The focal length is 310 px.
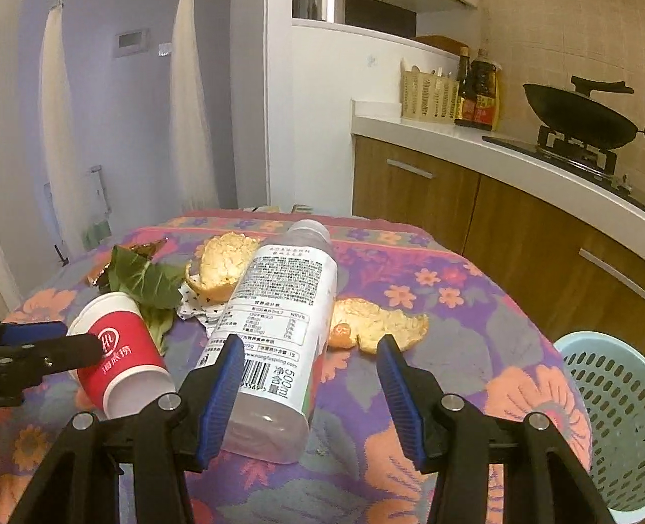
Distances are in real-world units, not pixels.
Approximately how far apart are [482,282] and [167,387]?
29.1 cm

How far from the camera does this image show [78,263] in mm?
329

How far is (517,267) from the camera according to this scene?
0.465m

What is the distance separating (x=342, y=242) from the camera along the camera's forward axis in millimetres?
356

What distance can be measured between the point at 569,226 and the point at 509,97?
749mm

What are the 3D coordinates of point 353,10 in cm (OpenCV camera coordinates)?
(12.9, -96.4, 88.6)

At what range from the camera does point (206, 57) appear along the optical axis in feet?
2.496

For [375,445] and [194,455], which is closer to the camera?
[194,455]

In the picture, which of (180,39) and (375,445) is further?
(180,39)

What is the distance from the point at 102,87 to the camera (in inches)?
51.61

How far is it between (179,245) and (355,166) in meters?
0.585

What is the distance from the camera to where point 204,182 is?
94.7 cm

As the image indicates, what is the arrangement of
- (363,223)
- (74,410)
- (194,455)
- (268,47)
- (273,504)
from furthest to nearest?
1. (268,47)
2. (363,223)
3. (74,410)
4. (273,504)
5. (194,455)

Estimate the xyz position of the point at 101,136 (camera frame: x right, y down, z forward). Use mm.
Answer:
(-1390, -805, 1459)

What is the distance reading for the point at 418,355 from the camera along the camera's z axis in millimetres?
210

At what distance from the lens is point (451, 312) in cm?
24.9

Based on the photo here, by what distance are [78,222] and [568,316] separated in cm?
129.7

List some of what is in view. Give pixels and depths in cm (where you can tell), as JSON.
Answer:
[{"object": "wooden kitchen cabinets", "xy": [539, 254], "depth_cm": 42.0}, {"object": "clear plastic bottle", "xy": [274, 324]}, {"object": "wok", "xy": [584, 120]}, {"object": "pale blue mesh trash basket", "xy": [624, 424]}]
